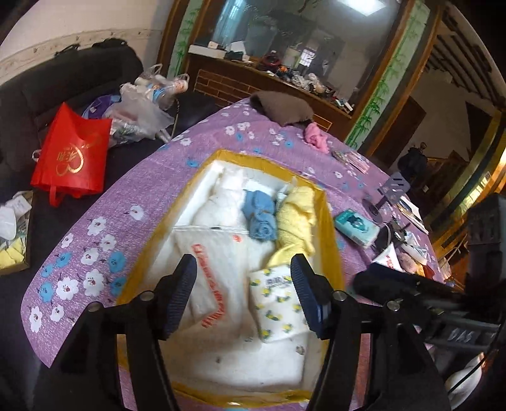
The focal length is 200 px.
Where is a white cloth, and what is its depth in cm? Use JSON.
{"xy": [218, 205], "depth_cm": 21.4}
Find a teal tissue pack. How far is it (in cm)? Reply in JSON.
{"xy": [356, 226], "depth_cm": 29.2}
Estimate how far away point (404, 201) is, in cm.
53.8
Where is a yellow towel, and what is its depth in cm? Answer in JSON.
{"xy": [297, 218], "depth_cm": 22.5}
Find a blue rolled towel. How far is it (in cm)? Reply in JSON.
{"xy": [261, 214], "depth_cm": 22.3}
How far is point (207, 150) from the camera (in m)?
0.321
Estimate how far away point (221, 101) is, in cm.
118.7
